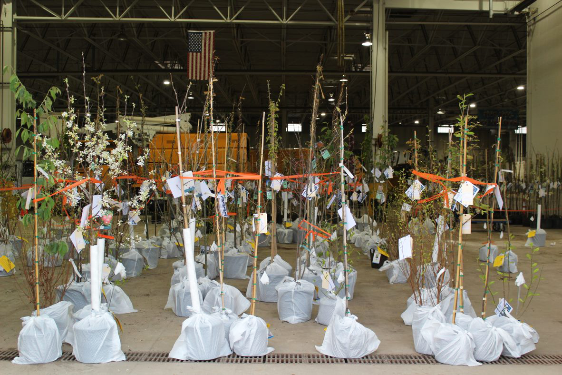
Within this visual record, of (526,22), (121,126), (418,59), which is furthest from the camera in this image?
(418,59)

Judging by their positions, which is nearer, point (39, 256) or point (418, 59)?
point (39, 256)

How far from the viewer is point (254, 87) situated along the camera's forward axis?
821 inches

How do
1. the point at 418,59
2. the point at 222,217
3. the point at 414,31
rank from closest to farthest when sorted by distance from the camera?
the point at 222,217 < the point at 414,31 < the point at 418,59

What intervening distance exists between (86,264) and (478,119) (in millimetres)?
19845

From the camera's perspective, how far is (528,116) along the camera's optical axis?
12.2 m

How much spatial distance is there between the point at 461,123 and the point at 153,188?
9.98 ft

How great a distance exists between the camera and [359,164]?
366 inches

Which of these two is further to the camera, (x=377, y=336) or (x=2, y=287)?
(x=2, y=287)

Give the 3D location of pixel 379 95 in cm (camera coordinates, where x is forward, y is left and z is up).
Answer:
(1090, -220, 205)

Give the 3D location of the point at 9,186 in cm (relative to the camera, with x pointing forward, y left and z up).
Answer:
(695, 387, 2)

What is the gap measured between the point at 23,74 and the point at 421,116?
20.9 meters

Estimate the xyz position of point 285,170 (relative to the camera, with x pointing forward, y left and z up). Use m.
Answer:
(6.89, -0.06, 0.25)

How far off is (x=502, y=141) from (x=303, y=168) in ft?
106

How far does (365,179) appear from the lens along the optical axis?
8516 millimetres

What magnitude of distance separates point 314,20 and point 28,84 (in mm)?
13027

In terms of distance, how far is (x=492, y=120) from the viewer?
2100 cm

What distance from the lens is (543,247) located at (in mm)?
8055

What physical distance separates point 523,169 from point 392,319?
1081 centimetres

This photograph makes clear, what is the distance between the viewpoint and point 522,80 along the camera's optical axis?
2009 centimetres

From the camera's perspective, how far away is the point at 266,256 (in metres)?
7.27

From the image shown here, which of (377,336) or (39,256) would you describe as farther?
(39,256)

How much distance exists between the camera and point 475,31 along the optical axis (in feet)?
47.6
